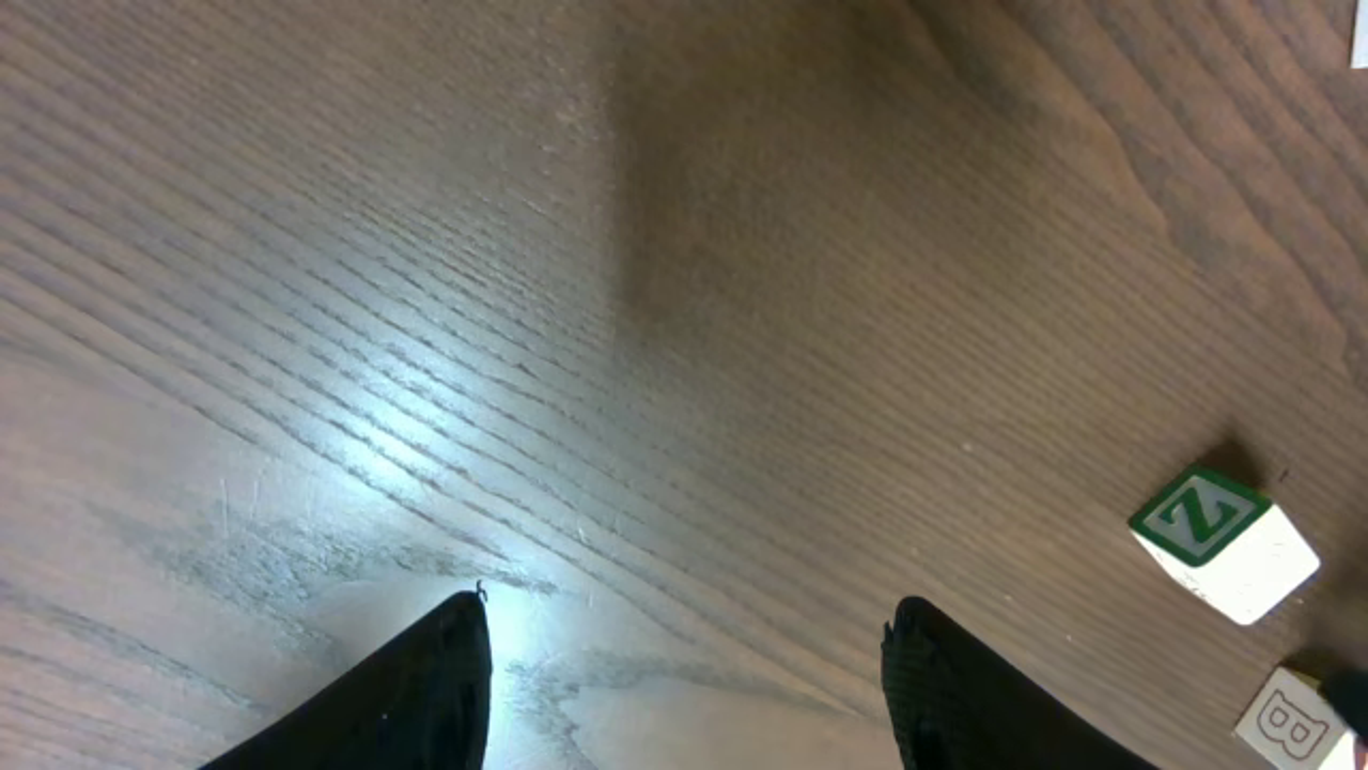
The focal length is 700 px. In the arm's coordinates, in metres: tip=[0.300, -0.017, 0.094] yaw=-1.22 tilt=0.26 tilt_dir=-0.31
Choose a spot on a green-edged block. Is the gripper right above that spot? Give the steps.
Green-edged block: at (1204, 510)
Where the gripper would land: (627, 412)
Error right in the image ~ 0.176 m
Error up in the image ~ -0.032 m
Image right, in the arm's axes = (cos(yaw), sin(yaw)) = (cos(-1.22), sin(-1.22)) = (0.344, -0.939)
Image up, in the arm's axes = (-sin(yaw), cos(yaw)) = (0.939, 0.344)
Move = error right * image right + error up * image up = 0.176 * (0.344, -0.939) + (-0.032) * (0.939, 0.344) = (0.030, -0.176) m
Goal = tip + move = (0.300, -0.017) + (0.030, -0.176) = (0.330, -0.193) m
Distance to move = sqrt(0.030**2 + (-0.176)**2) = 0.179 m
Lined up (within 0.02 m)? 0.179 >= 0.02, so no
